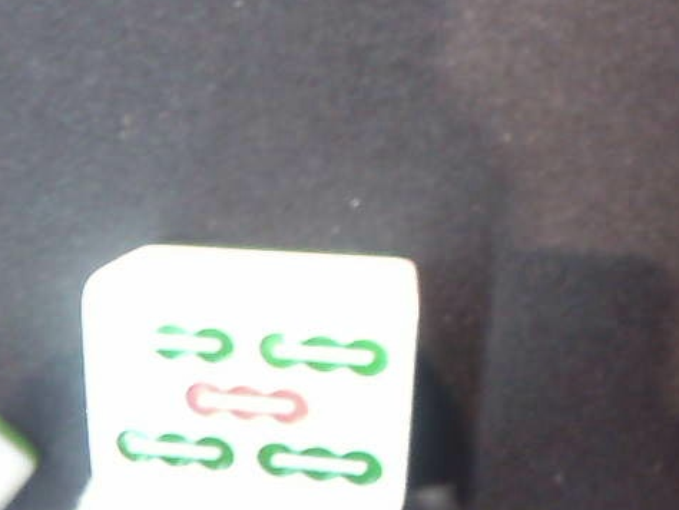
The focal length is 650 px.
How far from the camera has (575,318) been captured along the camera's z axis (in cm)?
10.4

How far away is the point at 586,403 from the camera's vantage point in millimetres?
106

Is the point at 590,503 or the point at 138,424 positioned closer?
the point at 138,424

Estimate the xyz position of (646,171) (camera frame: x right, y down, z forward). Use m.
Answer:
(0.045, -0.012, 0.098)

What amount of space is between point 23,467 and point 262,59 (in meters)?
0.080

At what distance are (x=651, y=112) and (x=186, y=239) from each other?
0.073 metres

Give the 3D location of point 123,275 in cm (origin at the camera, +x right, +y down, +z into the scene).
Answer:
(-2.9, 0.3, 8.7)

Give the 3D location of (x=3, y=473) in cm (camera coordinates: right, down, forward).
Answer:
(-5.5, 3.6, 10.5)

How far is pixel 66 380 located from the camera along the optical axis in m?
0.117

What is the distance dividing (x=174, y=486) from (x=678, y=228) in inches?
3.23

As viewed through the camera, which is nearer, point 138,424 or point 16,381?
point 138,424

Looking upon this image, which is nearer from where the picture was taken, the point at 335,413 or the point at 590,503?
the point at 335,413

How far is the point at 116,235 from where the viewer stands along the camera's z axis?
0.110m

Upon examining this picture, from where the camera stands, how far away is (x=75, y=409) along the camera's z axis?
0.118 metres

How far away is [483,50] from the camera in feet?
0.317

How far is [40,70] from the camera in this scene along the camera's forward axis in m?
0.105

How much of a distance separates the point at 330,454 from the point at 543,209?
49mm

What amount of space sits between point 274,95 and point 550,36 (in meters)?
0.041

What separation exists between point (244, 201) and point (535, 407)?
0.058 metres

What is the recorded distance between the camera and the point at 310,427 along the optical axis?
85 millimetres

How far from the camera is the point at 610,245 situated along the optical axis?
100 millimetres
